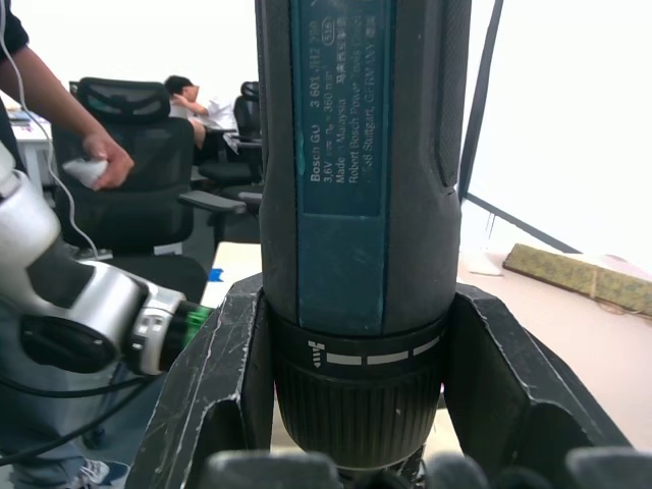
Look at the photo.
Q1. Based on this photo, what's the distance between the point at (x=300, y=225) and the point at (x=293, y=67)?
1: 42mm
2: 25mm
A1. 2

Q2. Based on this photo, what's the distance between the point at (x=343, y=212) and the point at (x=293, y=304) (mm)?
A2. 19mm

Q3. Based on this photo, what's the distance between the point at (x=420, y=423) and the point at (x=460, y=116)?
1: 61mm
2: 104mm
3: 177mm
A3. 1

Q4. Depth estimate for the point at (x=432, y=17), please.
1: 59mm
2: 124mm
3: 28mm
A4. 1

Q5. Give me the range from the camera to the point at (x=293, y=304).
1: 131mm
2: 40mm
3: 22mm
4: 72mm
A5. 4

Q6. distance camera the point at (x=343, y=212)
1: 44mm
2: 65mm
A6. 2

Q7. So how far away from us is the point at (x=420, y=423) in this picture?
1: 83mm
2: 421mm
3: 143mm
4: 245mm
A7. 1

